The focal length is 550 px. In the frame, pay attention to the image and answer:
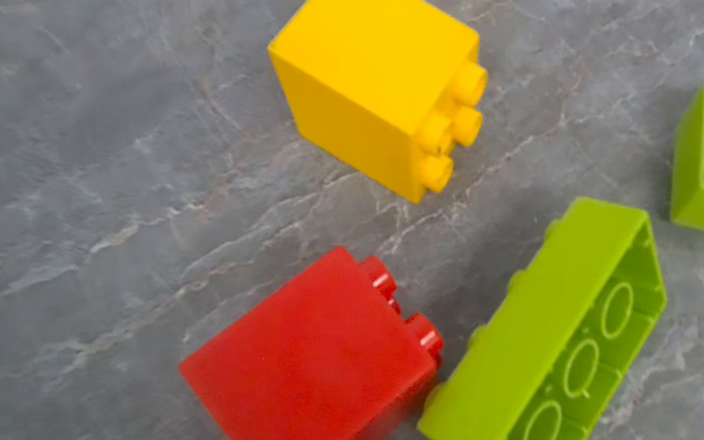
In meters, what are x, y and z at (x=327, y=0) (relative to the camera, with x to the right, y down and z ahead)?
(-0.003, -0.048, 0.147)

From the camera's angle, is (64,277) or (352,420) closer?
(352,420)

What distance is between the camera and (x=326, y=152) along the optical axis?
16.8 centimetres

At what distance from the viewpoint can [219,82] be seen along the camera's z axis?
18.1 centimetres

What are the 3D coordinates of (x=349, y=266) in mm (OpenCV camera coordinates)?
(0, 10, 118)

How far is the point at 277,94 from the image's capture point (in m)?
0.178

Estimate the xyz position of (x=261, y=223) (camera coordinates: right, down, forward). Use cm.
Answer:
(-2.2, 0.2, 16.1)

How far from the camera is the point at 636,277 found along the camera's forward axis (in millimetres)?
117

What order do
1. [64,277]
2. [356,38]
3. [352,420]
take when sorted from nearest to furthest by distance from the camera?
[352,420] → [356,38] → [64,277]

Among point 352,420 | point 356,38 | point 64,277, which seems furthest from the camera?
point 64,277

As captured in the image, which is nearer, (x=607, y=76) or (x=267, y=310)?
(x=267, y=310)

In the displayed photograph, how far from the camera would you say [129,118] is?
18.0cm

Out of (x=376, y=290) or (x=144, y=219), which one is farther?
(x=144, y=219)

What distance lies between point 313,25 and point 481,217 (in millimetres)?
60

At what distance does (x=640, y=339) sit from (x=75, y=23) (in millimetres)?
179

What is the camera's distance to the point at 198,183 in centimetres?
16.9

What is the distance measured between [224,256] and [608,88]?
122 mm

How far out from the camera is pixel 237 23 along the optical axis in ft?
0.622

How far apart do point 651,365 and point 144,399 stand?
0.421ft

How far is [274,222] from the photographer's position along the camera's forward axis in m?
0.161

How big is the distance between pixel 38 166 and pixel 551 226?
136 millimetres

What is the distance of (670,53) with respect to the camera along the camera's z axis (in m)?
0.168

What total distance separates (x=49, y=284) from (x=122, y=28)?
0.074m
